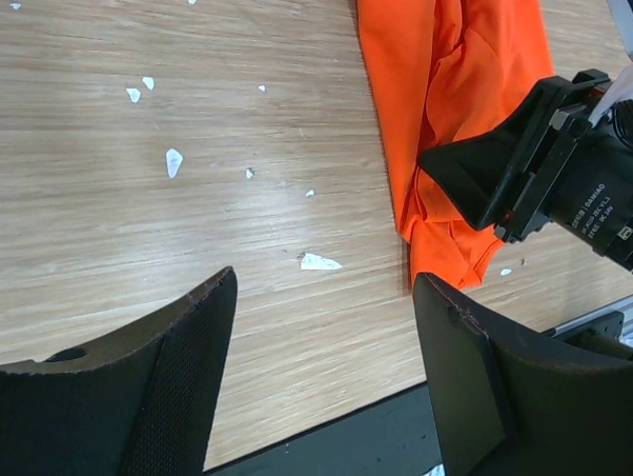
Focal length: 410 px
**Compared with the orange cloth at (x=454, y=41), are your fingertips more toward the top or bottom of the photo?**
Bottom.

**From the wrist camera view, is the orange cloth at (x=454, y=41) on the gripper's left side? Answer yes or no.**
No.

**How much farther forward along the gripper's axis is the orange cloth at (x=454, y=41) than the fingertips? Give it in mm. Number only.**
219

